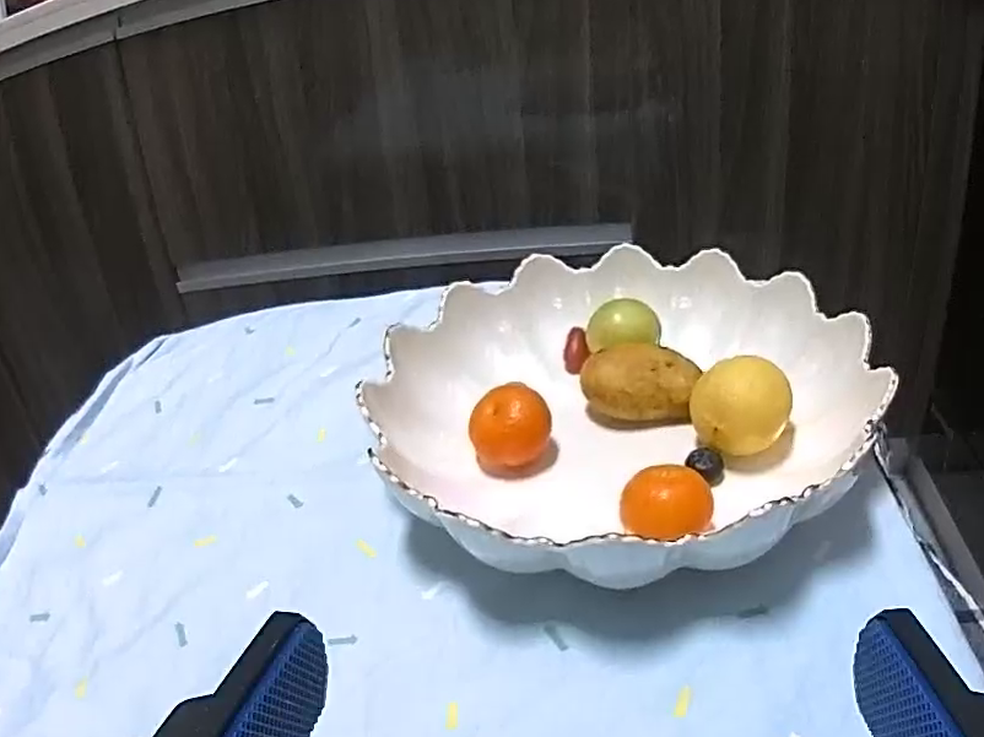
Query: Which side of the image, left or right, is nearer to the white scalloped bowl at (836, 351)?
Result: Right.
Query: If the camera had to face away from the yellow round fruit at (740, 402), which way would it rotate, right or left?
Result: Left.
